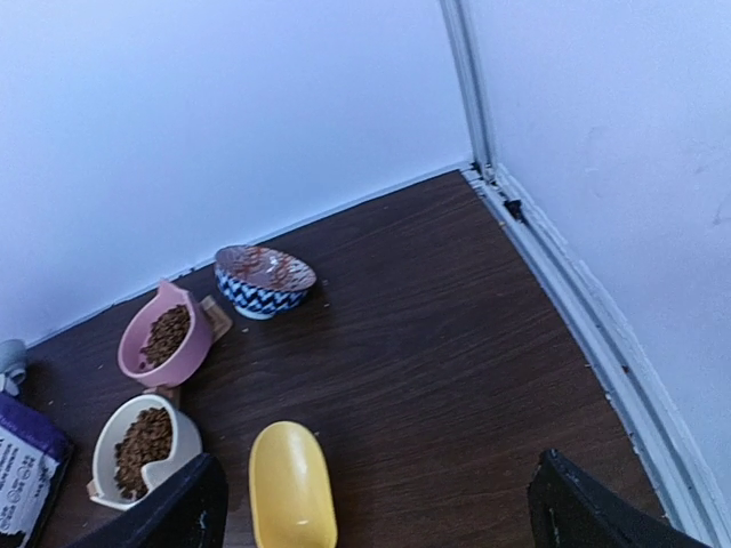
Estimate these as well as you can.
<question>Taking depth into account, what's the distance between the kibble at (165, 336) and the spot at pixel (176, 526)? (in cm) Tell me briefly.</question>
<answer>Around 41.3 centimeters.</answer>
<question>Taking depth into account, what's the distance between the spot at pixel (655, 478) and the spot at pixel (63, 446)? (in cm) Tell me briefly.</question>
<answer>Around 64.7 centimeters.</answer>
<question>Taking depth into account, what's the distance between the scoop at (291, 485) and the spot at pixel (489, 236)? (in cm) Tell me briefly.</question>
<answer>Around 32.9 centimeters.</answer>
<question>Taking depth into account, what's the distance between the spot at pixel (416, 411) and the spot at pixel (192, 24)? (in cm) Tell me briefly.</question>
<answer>Around 49.5 centimeters.</answer>
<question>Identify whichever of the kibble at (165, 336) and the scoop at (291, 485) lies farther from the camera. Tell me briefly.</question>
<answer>That would be the kibble.</answer>
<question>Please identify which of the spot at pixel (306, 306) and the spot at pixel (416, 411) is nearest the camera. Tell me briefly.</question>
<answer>Should be the spot at pixel (416, 411).</answer>
